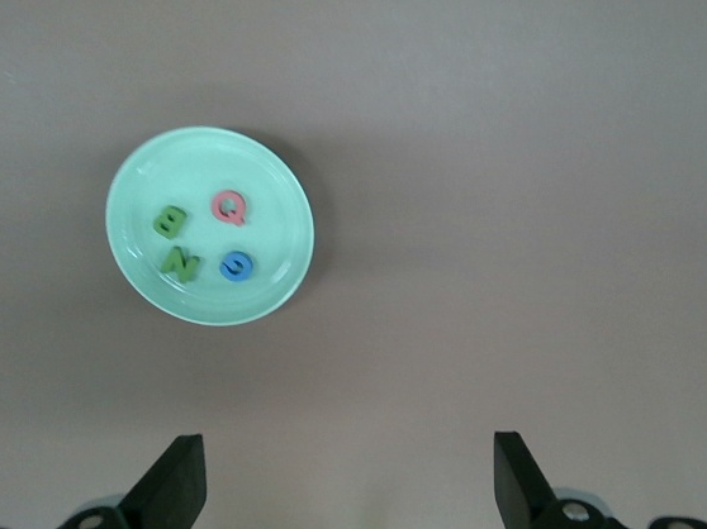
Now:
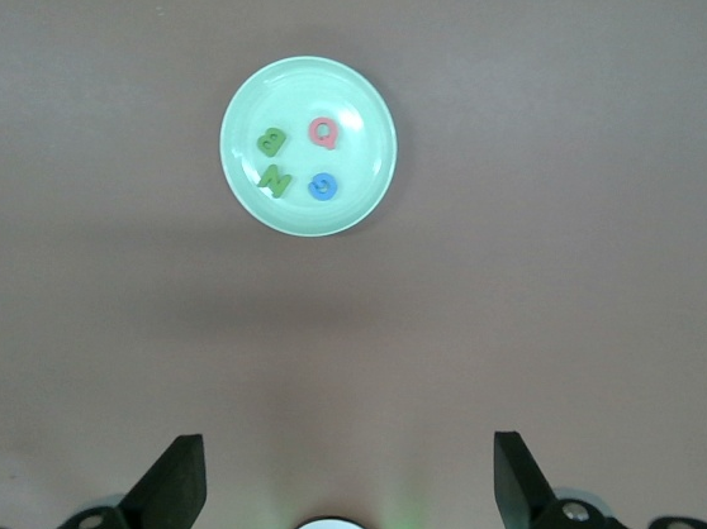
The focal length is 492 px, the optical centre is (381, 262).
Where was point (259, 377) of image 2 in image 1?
hidden
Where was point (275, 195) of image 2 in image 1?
[182, 281]
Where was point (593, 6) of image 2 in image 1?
[526, 40]
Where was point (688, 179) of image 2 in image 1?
[641, 222]
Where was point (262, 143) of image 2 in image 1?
[159, 225]
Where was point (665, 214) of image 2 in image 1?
[618, 261]
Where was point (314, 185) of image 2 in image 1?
[227, 266]
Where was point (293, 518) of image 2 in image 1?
out of view
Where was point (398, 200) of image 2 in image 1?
[324, 272]
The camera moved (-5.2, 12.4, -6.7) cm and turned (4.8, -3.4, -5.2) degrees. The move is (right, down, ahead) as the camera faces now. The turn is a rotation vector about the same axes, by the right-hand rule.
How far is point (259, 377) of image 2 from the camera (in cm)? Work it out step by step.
Same point in image 1: hidden, so can't triangulate
Estimated depth: about 64.2 cm
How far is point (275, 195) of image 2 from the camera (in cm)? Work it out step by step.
Same point in image 1: (182, 281)
Lens distortion: small
With the camera's turn undone = (182, 281) rotated by (-4.8, 3.4, 5.2) degrees = (212, 305)
Parallax in y = 305 - 195 = 110 px
Pixels from centre = 305 - 262 = 43 px
Depth = (focal length * move down - pixels from centre * move ahead) / parallax = (492 * 12.4 - 43 * (-6.7)) / 110 = (6100.8 - (-288.1)) / 110 = 6388.9 / 110 = 58.1 cm
